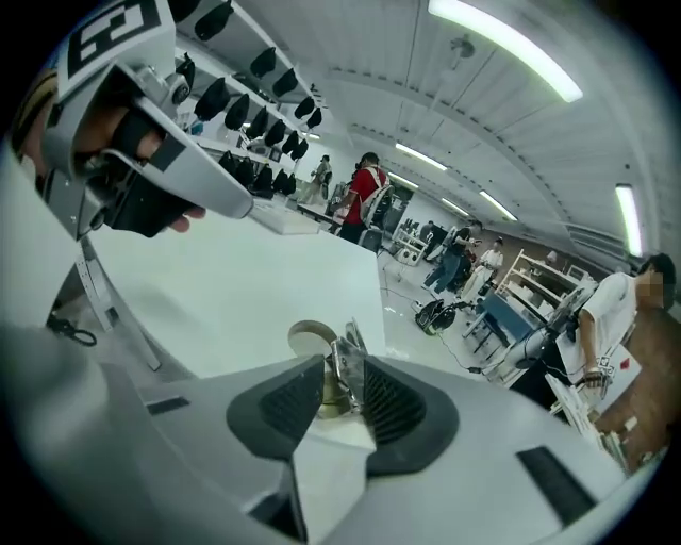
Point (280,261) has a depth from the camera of 29.9 cm.
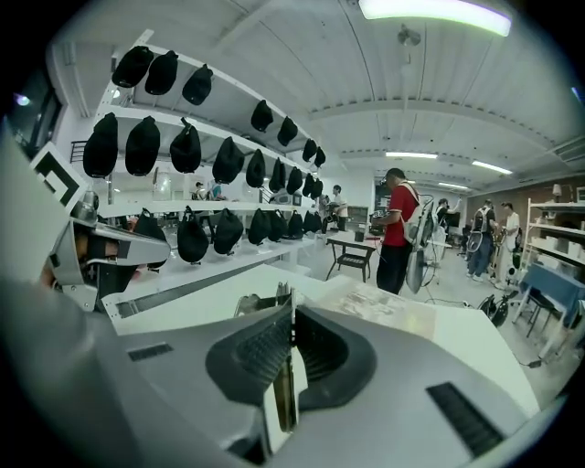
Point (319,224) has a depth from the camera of 170.6 cm.
